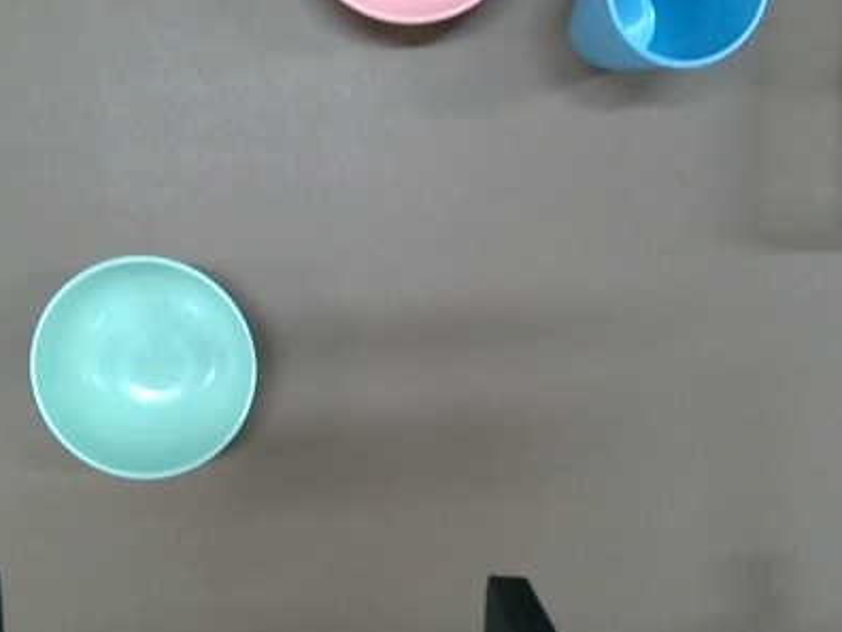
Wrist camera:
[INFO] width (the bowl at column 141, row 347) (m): 0.137
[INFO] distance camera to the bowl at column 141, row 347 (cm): 53.6
